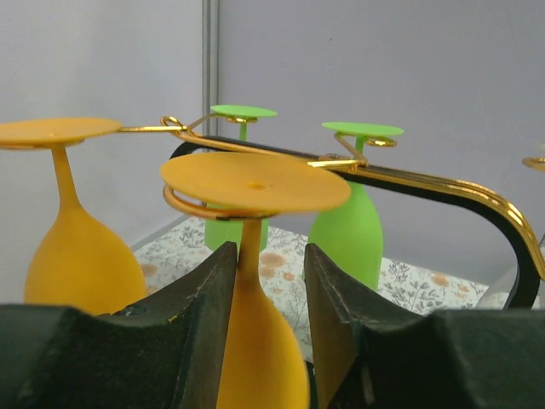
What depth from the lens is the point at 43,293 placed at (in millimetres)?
206

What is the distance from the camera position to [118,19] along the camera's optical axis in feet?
1.619

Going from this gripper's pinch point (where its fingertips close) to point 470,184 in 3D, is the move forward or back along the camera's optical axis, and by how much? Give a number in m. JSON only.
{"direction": "forward", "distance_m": 0.038}

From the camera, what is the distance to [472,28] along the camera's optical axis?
0.525 metres

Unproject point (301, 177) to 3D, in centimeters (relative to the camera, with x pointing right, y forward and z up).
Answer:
(1.1, 14.2, 1.3)

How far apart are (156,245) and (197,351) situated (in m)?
0.574

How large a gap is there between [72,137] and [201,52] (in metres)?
0.592

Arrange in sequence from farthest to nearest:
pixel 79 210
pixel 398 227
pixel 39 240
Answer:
pixel 398 227, pixel 39 240, pixel 79 210

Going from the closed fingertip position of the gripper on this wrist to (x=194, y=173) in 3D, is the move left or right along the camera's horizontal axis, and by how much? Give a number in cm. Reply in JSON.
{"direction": "left", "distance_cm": 2.8}

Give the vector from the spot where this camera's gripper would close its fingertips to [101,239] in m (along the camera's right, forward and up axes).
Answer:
(-0.114, 0.074, -0.002)

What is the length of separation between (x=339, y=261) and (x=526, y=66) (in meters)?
0.474

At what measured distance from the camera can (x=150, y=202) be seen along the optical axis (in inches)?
25.98

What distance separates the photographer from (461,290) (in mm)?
569

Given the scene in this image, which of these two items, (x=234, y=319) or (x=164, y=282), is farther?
(x=164, y=282)

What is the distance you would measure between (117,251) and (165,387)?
0.189 m

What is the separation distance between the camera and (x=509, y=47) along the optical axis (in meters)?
0.515

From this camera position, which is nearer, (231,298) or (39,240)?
(231,298)

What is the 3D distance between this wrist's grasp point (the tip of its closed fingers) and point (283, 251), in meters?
0.490

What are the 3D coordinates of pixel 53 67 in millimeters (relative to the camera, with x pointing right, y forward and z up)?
(-286, 423, 183)

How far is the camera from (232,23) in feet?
2.208

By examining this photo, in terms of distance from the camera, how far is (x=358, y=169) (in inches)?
8.06

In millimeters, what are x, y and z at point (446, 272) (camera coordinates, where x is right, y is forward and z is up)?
(354, 676, -129)

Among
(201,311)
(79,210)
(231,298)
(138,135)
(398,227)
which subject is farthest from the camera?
(398,227)

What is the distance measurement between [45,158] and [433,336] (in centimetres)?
52.6

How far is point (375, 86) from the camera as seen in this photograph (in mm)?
613

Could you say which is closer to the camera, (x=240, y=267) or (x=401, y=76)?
(x=240, y=267)

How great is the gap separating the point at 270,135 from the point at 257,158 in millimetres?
590
